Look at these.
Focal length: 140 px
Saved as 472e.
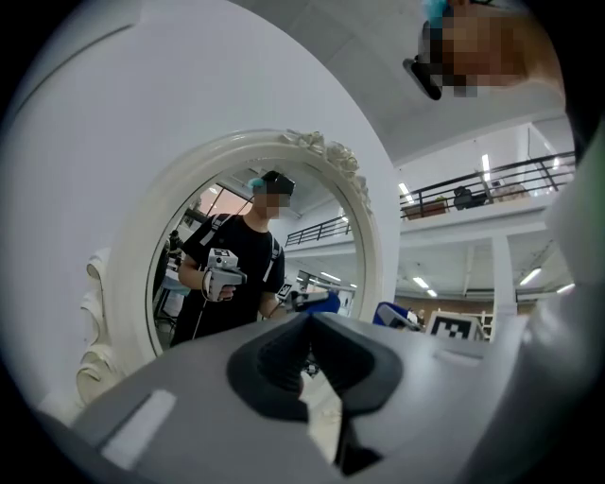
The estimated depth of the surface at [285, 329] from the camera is 0.3 ft.
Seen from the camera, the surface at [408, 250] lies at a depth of 8.1 ft.
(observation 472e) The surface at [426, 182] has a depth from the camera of 10.7 ft.
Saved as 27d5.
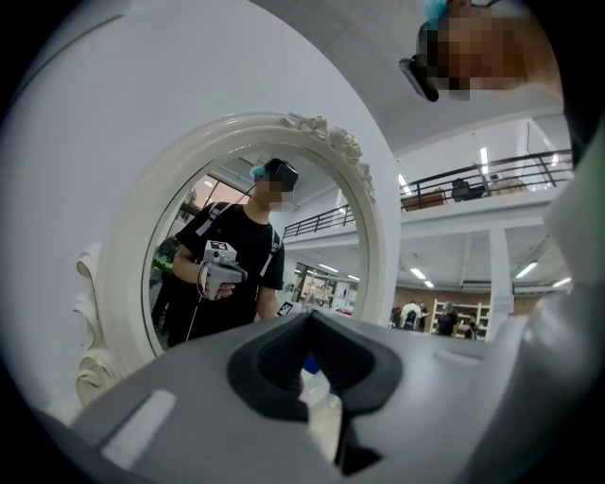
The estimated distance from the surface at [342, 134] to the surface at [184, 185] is 1.1 ft.
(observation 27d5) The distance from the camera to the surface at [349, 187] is 1.2 ft.
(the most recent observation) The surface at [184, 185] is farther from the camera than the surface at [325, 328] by 0.2 ft.
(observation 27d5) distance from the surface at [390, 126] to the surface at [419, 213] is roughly 8.6 ft
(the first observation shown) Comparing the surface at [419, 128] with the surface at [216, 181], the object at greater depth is the surface at [419, 128].
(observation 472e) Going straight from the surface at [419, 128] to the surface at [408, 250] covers 9.7 ft.
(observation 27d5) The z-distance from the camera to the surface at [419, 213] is 6.9 ft.
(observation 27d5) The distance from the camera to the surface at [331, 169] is 1.1 ft.
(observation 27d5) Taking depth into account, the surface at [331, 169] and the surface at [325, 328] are 1.2 ft apart.
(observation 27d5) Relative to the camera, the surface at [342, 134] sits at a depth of 0.9 ft.
